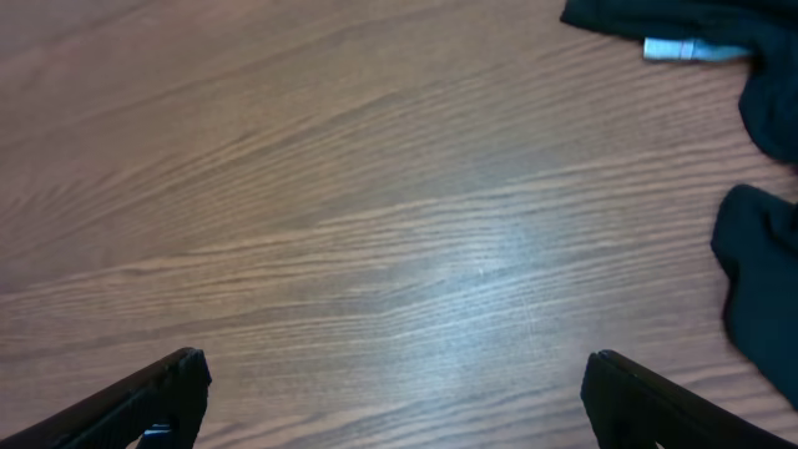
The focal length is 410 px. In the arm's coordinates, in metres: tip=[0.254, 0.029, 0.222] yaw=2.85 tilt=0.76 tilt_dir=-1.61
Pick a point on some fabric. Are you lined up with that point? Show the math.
Fabric: pixel (749, 24)
Spot straight below the gripper: (466, 357)
Error right in the image ≈ 0.223 m
Error up in the image ≈ 0.241 m
Image right, in the arm's axes = (cos(yaw), sin(yaw)) = (cos(2.85), sin(2.85)) = (-0.958, 0.287)
Image up, in the arm's axes = (-sin(yaw), cos(yaw)) = (-0.287, -0.958)
Move = error right · image right + error up · image up = 0.223 · (-0.958, 0.287) + 0.241 · (-0.287, -0.958) = (-0.283, -0.167) m
Goal = tip + move = (0.254, 0.029) + (-0.283, -0.167) = (-0.029, -0.138) m
Distance to move = √((-0.283)² + (-0.167)²) = 0.329 m
Lined up (within 0.02 m)? 0.329 ≥ 0.02, so no
